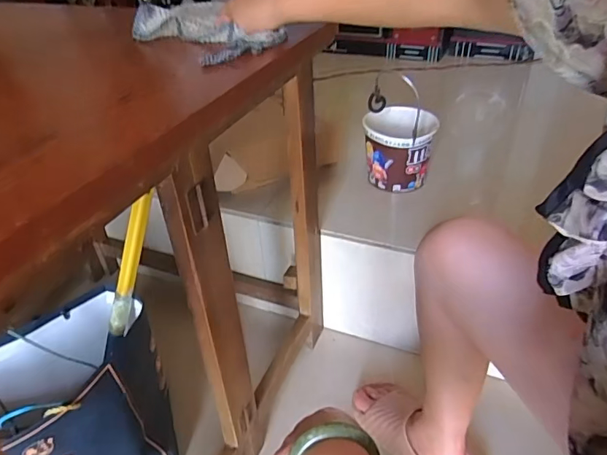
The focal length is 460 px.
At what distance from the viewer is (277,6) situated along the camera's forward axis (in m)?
0.495

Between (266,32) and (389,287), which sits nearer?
(266,32)

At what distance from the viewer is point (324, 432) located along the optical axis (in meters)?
0.341

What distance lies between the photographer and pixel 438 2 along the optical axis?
0.399m

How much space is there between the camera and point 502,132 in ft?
5.431

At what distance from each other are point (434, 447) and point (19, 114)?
94.2 centimetres

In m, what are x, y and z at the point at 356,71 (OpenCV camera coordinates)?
(0.171, -0.505, 1.487)

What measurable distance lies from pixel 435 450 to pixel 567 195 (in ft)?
1.769

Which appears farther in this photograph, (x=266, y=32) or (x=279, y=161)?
(x=279, y=161)

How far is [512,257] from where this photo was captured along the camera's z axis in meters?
0.498

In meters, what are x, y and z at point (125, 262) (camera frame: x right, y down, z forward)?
(-0.246, 0.048, 0.631)

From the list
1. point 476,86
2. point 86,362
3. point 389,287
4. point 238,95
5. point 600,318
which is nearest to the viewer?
point 600,318

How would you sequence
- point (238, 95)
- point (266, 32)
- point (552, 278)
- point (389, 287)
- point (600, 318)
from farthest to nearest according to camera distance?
point (389, 287)
point (266, 32)
point (238, 95)
point (552, 278)
point (600, 318)

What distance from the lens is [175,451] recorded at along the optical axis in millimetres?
728

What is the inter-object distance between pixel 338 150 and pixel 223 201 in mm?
271

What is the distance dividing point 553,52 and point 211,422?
80.9 cm

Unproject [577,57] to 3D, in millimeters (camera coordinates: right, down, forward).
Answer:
(171, -106, 287)

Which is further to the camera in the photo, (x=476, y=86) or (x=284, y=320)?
(x=476, y=86)

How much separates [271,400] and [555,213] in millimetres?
614

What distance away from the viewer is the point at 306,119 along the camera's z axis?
0.828 m

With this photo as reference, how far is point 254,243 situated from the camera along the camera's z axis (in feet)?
3.157

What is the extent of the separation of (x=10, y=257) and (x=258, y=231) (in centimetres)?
70.3

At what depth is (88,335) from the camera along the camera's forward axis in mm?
663
